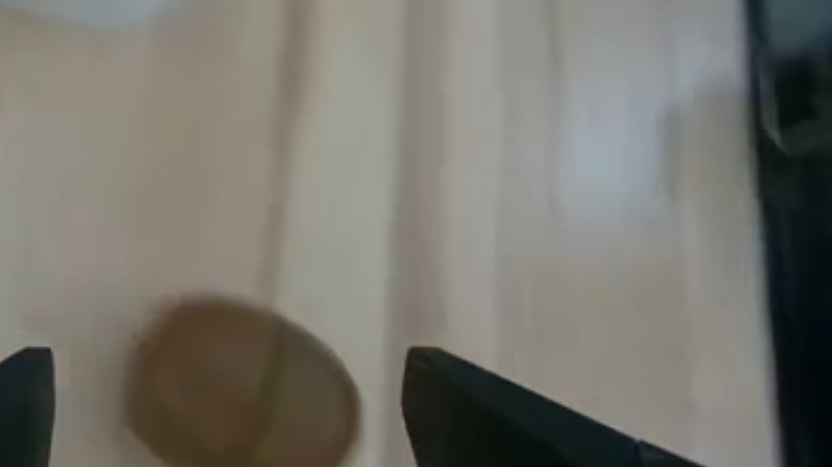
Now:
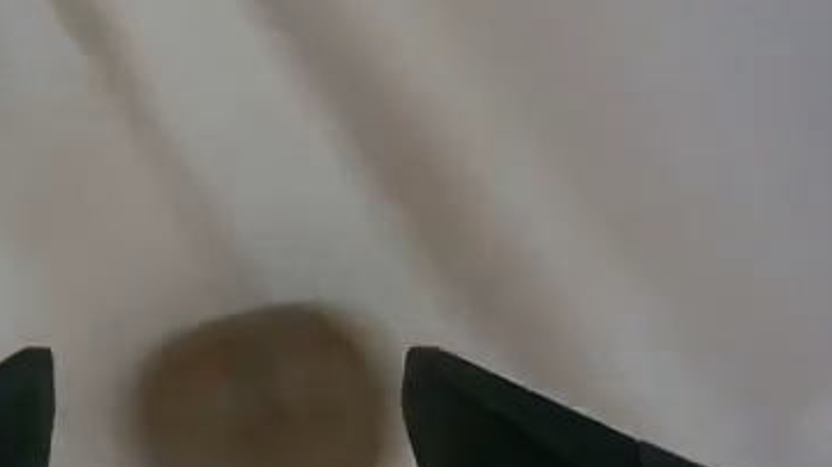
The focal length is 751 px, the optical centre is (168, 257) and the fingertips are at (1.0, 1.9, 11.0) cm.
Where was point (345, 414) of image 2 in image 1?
[321, 417]
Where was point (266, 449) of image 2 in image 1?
[252, 430]
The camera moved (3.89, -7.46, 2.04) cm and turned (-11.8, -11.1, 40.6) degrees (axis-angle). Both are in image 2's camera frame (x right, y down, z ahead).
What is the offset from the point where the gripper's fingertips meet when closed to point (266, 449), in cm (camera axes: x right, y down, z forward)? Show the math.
Same point in image 1: (252, 430)
Lens distortion: small
With the camera's turn undone = (252, 430) rotated by (11.8, 11.1, -40.6) degrees = (434, 139)
Parallax in y = 139 - 449 = -310 px
Pixels from centre = 139 - 257 = -118 px
Depth = (focal length * move down - pixels from centre * move ahead) / parallax = (751 * (-7.46) - (-118) * 2.04) / (-310) = (-5602.46 - (-240.72)) / (-310) = -5361.74 / (-310) = 17.3 cm
Right of the camera = (x - centre x) * depth / focal length = (266 - 168) * 17.3 / 751 = 2.3 cm
Down from the camera = (y - centre y) * depth / focal length = (449 - 257) * 17.3 / 751 = 4.4 cm
From the fingertips = (right, down, depth) - fingertips = (2.3, 4.4, 17.3) - (1.0, 1.9, 11.0) = (1.3, 2.5, 6.3) cm
If I closed now, would that point be between the fingertips? no
